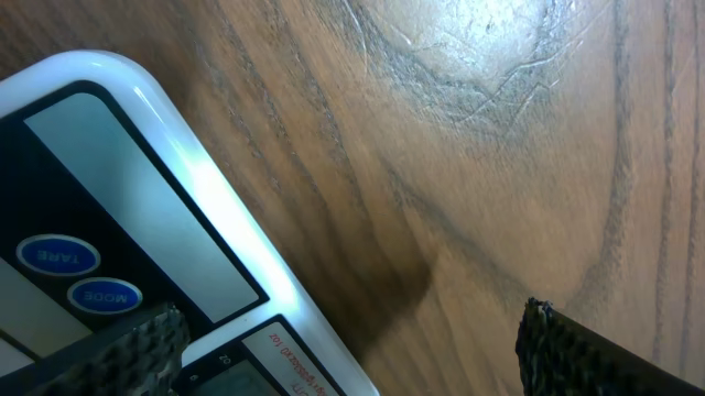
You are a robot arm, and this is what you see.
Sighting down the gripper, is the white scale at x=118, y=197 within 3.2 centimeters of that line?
No.
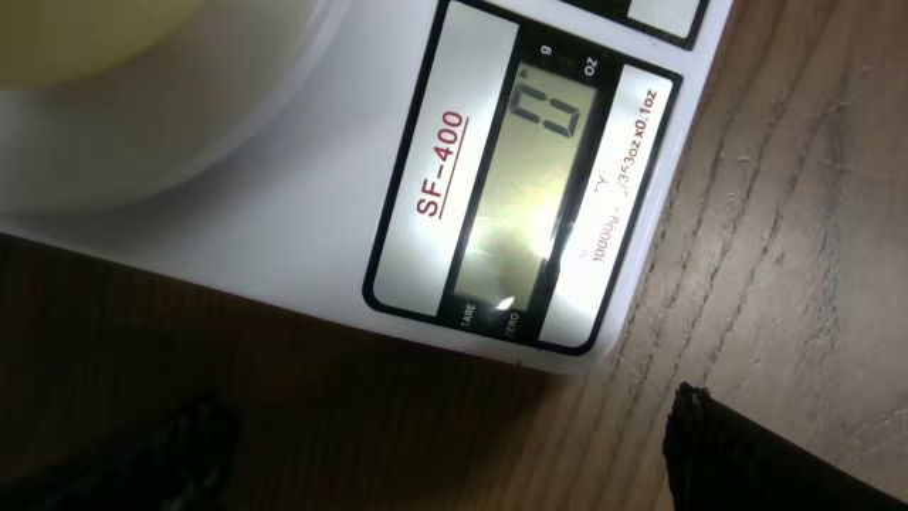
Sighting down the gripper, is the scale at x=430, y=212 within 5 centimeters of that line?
Yes.
